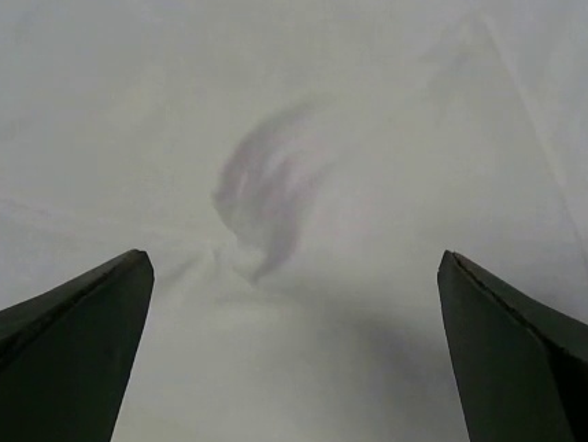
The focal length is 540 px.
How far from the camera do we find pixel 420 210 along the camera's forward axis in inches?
9.65

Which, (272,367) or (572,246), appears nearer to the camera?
(572,246)

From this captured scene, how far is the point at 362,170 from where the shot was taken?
10.09 inches

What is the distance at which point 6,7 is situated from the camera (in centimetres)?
36.2

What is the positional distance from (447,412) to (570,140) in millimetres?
132

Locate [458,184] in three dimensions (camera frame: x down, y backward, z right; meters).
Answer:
(-0.016, -0.236, 0.074)

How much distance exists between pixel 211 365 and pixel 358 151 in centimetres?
14.5

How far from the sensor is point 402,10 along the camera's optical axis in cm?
24.2

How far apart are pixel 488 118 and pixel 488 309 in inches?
5.61

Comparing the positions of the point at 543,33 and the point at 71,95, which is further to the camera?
the point at 71,95

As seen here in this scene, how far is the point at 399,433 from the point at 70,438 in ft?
0.616

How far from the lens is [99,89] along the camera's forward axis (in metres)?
0.329

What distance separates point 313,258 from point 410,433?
95 millimetres

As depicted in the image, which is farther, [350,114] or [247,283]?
[247,283]

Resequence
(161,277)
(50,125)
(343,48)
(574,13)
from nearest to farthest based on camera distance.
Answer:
(574,13) → (343,48) → (161,277) → (50,125)

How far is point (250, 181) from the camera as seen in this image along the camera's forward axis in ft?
0.935

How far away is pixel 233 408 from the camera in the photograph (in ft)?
0.981

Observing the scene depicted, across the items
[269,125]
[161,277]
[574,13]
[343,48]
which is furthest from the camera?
[161,277]

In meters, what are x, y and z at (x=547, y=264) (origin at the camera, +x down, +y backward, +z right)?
(0.018, -0.222, 0.107)

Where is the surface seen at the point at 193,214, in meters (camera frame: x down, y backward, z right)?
(-0.004, -0.303, -0.055)

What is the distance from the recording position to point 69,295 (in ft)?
0.358

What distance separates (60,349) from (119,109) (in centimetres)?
24.7

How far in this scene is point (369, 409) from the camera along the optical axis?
0.862ft
